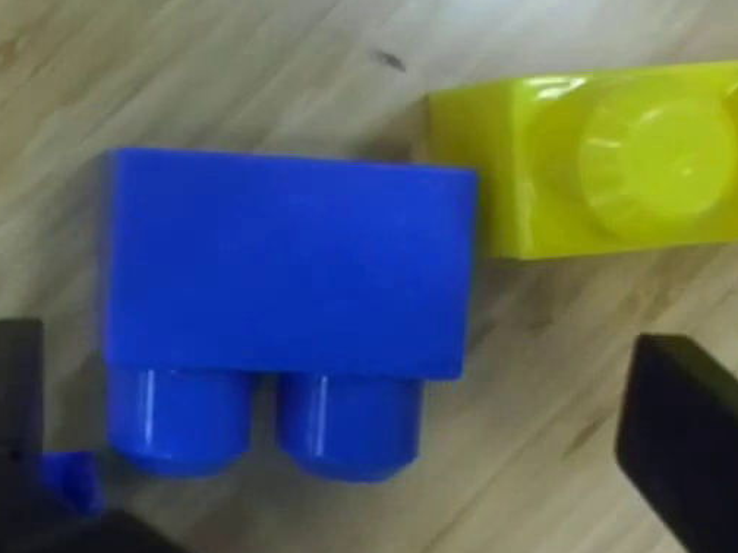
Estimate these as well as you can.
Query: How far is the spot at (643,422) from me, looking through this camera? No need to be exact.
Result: The spot at (643,422) sits about 17 centimetres away.
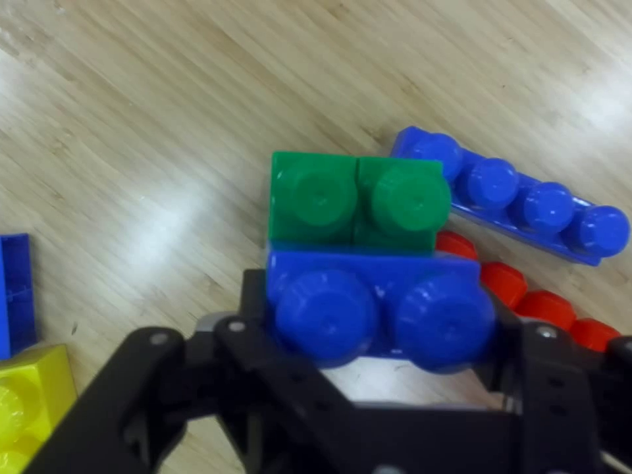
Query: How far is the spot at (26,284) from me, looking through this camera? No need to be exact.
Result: The spot at (26,284) sits about 26 centimetres away.
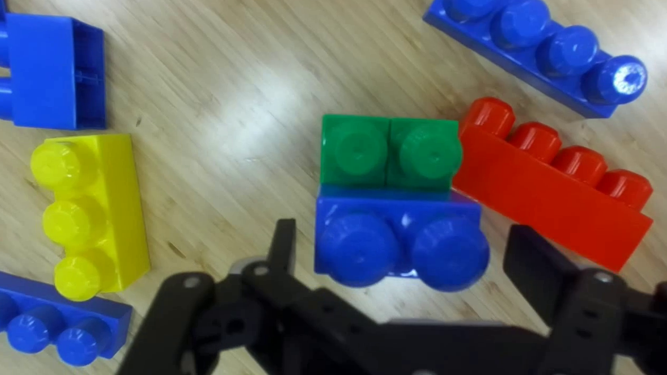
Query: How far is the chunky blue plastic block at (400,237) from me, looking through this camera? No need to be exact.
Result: The chunky blue plastic block at (400,237) sits about 15 centimetres away.
